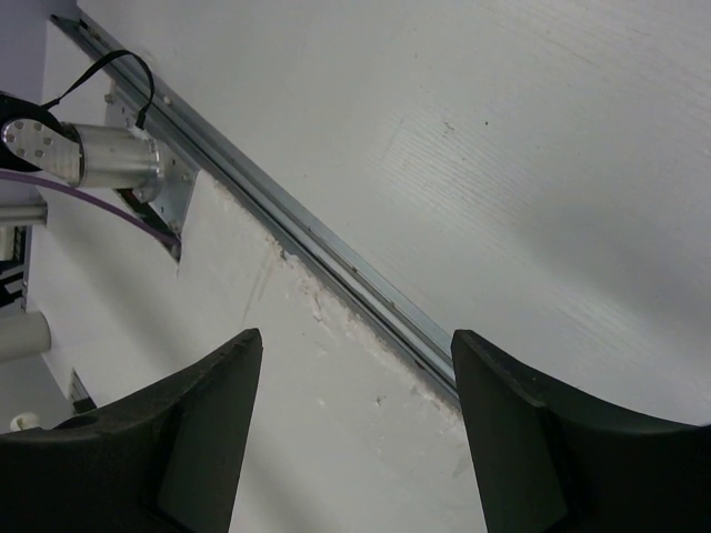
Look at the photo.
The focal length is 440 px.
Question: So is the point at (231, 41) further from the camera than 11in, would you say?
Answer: Yes

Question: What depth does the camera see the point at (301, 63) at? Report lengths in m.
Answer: 0.348

